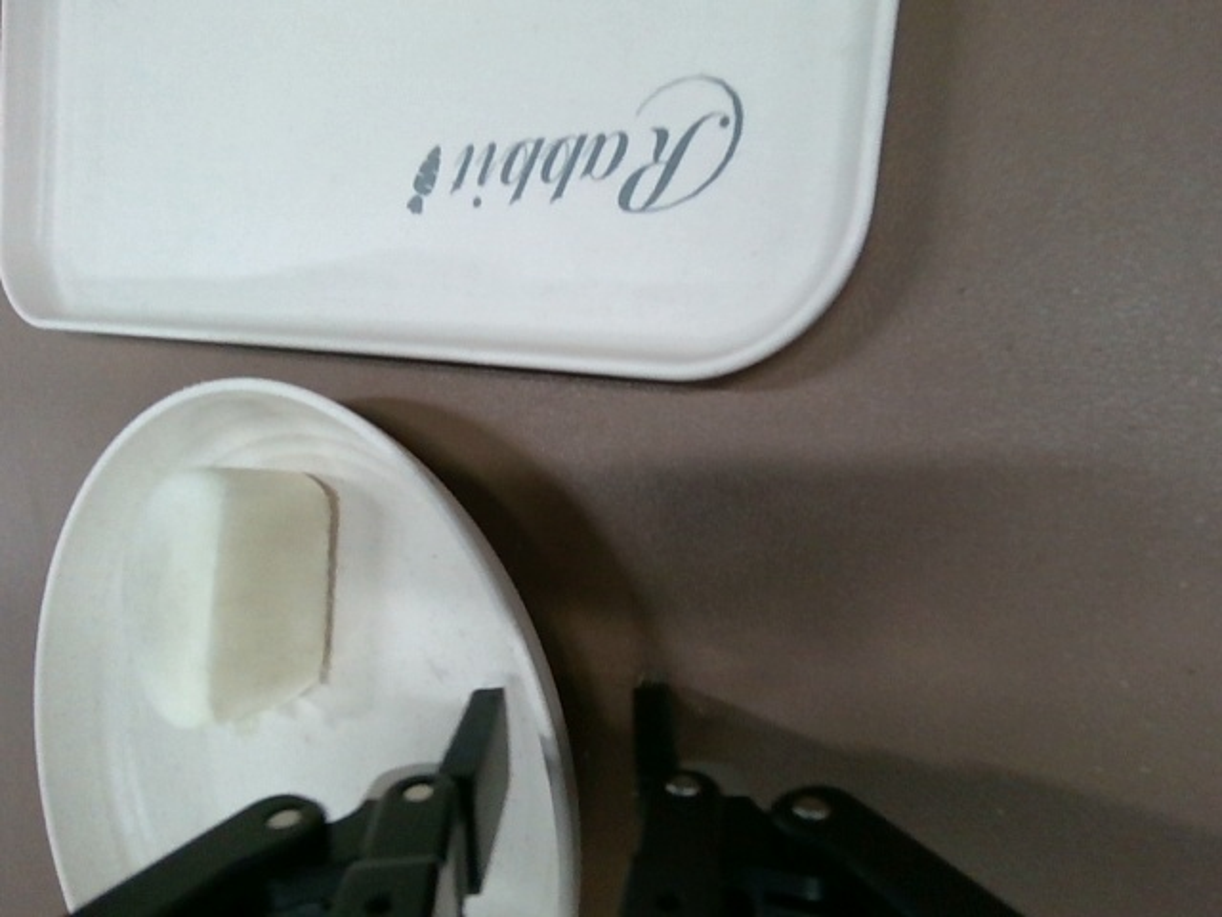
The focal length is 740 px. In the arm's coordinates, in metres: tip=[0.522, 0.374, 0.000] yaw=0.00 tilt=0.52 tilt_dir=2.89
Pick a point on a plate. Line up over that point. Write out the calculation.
Plate: at (430, 625)
Spot straight below the gripper: (566, 730)
Offset right in the picture ≈ -0.039 m
Offset up in the picture ≈ 0.020 m
Picture right, in the arm's axes = (cos(yaw), sin(yaw)) = (cos(0.00), sin(0.00)) = (1.000, 0.000)
Picture up, in the arm's axes = (-sin(yaw), cos(yaw)) = (0.000, 1.000)
Move = offset right × picture right + offset up × picture up = -0.039 × (1.000, 0.000) + 0.020 × (0.000, 1.000) = (-0.039, 0.020) m
New position = tip + move = (0.522, 0.374) + (-0.039, 0.020) = (0.483, 0.394) m
Distance to move = √((-0.039)² + 0.020²) = 0.044 m
Lined up before the move (within 0.02 m)? 0.044 ≥ 0.02, so no
